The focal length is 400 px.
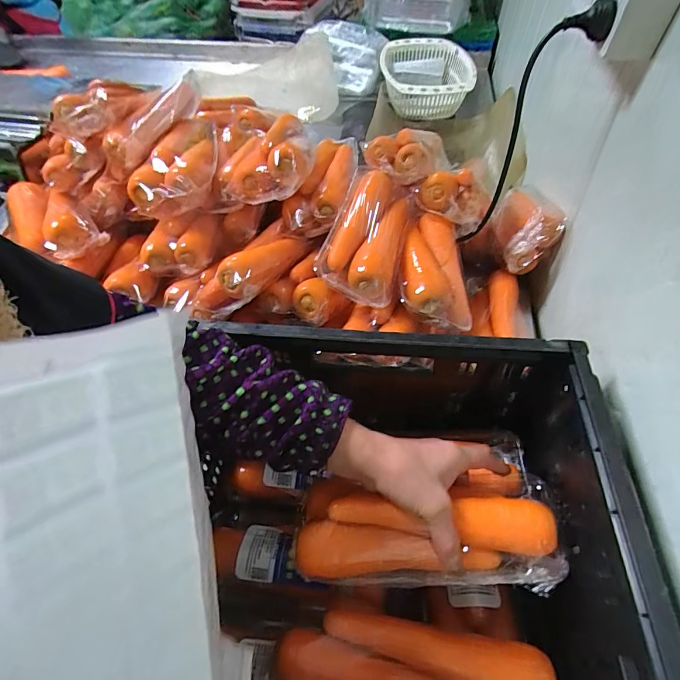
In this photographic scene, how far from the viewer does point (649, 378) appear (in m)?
0.34

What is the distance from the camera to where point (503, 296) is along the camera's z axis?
20.52 inches

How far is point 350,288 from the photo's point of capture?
43.6cm

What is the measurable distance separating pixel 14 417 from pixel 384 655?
36.8 centimetres

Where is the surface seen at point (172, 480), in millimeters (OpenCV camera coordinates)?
(-58, 48, 137)

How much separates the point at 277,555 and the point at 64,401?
14.67 inches

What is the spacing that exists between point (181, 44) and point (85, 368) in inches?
56.32

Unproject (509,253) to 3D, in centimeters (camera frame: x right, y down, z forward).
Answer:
(23.3, -11.9, 54.7)

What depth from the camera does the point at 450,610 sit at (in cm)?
39.2

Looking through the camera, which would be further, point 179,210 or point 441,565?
point 179,210

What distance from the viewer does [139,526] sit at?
12.9cm

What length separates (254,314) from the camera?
1.529 feet

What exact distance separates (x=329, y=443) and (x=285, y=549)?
0.18m

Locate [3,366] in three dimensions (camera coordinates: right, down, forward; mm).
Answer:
(-74, 6, 87)

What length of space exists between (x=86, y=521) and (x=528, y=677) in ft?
1.19

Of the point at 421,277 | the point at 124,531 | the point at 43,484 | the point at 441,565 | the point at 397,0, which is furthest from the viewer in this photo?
the point at 397,0

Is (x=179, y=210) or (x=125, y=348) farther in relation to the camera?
(x=179, y=210)

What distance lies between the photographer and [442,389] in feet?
1.51

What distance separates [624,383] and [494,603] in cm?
24.5

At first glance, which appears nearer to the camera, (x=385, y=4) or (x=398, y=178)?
(x=398, y=178)

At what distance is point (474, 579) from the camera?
33.2cm

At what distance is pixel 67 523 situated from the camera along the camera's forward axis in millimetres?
110

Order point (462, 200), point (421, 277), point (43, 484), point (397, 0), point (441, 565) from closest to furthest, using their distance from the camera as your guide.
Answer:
point (43, 484)
point (441, 565)
point (421, 277)
point (462, 200)
point (397, 0)
